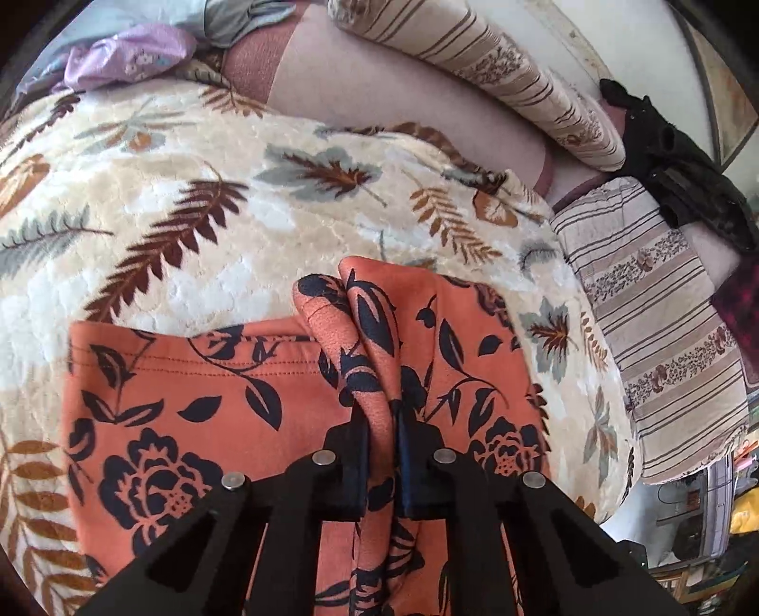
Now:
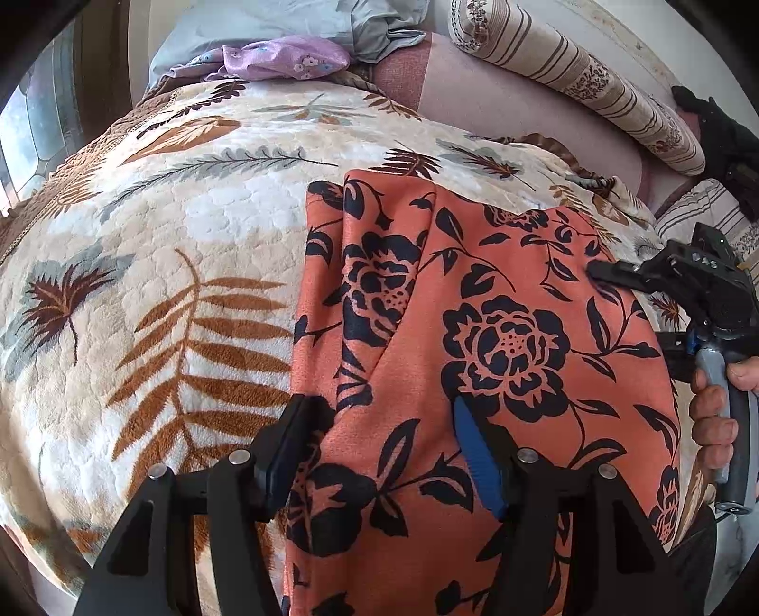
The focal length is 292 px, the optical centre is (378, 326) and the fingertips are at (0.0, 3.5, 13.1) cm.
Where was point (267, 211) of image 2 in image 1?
[39, 335]
